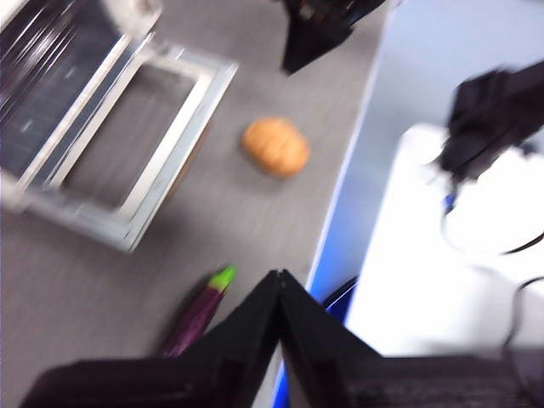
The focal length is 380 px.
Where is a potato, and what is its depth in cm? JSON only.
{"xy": [276, 147], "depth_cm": 48.5}
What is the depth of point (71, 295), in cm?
46.8
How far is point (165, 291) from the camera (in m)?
0.468
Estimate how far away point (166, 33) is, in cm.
61.2
